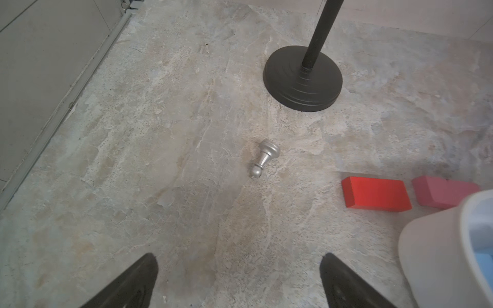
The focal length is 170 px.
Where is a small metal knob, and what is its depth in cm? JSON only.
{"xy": [269, 150], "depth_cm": 17.8}
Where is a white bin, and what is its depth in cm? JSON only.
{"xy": [440, 240], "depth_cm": 13.2}
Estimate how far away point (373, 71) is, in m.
0.272
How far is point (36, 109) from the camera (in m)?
0.213
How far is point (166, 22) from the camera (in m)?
0.291
